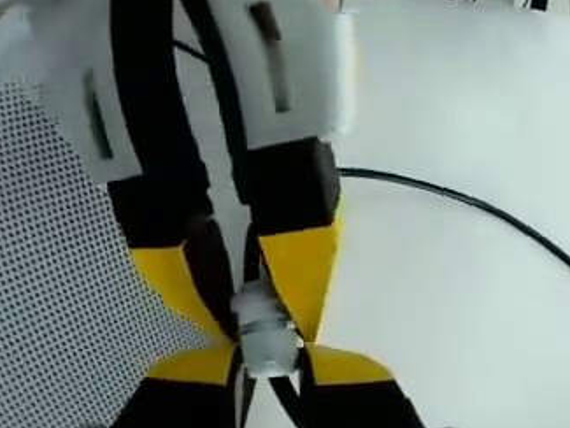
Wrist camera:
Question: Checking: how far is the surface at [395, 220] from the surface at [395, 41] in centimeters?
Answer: 24.0

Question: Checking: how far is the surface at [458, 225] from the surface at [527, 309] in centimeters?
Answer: 8.5

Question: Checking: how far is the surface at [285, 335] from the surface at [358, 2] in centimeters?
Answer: 48.5

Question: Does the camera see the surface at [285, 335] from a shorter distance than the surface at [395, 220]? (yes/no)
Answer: yes

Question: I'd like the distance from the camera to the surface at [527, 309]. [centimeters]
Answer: 21.8

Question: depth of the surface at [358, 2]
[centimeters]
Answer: 44.9

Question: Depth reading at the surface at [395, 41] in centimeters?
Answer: 38.9

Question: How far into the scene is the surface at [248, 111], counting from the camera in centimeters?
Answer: 8.2

